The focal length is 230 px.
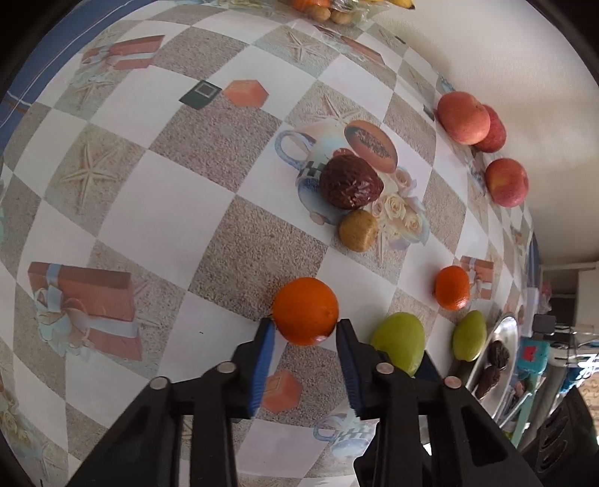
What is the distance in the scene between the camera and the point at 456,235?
196mm

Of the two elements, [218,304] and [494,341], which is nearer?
[218,304]

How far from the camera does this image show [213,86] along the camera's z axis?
4.48 inches

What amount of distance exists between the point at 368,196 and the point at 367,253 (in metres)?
0.045

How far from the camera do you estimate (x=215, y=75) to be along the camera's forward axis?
4.46 inches

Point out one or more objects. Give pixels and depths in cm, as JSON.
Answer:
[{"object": "orange", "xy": [305, 310], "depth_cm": 11.3}]

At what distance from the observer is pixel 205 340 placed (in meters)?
0.115

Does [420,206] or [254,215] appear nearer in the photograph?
[254,215]

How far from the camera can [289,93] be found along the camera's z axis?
13.4 cm

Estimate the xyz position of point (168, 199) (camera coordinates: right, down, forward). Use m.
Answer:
(-0.075, -0.035, 0.109)

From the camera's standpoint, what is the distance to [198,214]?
0.116 meters

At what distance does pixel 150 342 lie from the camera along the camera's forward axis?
10.2 centimetres

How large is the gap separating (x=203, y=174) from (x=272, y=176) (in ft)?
0.137

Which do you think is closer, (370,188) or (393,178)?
(370,188)

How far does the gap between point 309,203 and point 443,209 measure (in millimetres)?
140

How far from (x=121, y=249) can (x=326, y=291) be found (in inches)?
4.59

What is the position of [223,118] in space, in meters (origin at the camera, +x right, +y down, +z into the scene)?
(-0.050, -0.092, 0.118)

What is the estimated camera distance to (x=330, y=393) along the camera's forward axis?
142 millimetres
